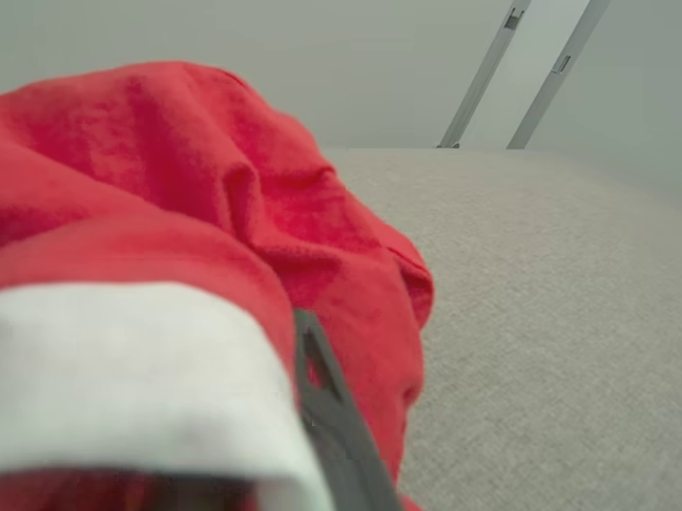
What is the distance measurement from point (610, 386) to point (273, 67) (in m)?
0.627

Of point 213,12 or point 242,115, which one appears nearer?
point 242,115

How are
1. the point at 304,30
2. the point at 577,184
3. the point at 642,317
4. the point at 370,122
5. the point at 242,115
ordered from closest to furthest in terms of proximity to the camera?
the point at 242,115, the point at 642,317, the point at 577,184, the point at 304,30, the point at 370,122

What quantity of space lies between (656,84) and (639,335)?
0.786 m

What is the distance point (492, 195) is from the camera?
0.437m

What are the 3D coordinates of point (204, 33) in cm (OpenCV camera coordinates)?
(-16.6, -26.9, 62.2)

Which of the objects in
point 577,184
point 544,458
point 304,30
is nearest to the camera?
point 544,458

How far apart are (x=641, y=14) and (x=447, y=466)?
1.023 meters

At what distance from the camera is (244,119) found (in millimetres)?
129

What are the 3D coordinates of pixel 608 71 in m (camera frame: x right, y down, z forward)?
(0.474, -0.327, 0.998)

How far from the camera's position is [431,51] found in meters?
0.993

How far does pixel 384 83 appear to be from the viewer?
946mm

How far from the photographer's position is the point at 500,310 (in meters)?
0.276

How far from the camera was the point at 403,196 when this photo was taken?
368 millimetres

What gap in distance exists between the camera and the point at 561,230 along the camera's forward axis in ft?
1.396

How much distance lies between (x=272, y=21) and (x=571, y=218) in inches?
18.00

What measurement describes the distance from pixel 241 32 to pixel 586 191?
44.9cm

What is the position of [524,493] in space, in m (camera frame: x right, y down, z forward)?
(0.062, 0.081, 0.174)

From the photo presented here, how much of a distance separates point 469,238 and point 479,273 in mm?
43

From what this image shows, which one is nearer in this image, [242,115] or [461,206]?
[242,115]

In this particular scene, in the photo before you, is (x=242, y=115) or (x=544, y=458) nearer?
(x=242, y=115)

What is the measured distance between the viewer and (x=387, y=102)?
0.982m

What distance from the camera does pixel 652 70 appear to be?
0.938 m
